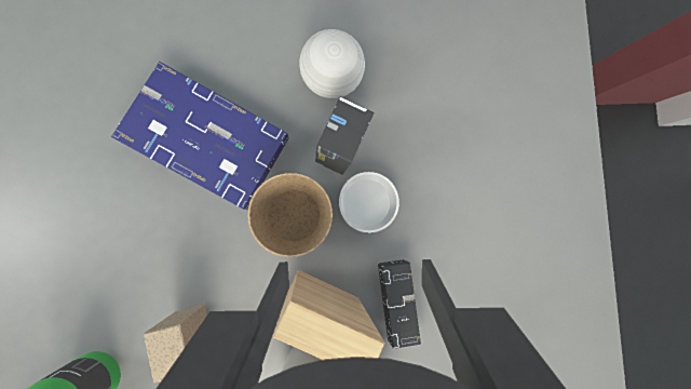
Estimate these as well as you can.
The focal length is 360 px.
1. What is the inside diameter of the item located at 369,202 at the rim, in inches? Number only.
2.0
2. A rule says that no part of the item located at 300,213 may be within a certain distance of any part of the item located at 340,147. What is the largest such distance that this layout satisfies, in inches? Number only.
0.9
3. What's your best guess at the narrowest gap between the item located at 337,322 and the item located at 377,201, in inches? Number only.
2.2
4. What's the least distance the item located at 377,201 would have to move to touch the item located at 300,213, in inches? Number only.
0.6
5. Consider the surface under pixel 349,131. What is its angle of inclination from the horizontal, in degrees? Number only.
0
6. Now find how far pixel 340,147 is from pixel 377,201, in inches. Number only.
3.6
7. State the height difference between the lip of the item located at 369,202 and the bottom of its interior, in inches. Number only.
0.5
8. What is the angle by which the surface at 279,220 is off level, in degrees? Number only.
0
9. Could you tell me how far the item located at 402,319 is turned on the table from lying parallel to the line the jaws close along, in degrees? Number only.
84
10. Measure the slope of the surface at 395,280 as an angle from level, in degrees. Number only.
0
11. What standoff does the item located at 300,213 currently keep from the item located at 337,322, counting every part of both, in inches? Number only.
0.7
